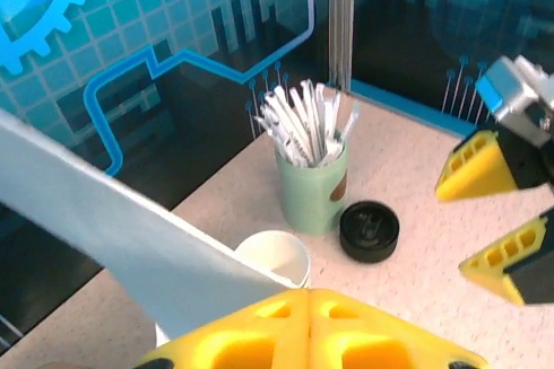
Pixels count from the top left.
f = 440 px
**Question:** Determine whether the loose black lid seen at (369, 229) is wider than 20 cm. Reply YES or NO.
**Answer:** NO.

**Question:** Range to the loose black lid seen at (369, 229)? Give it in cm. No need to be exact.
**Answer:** 68 cm.

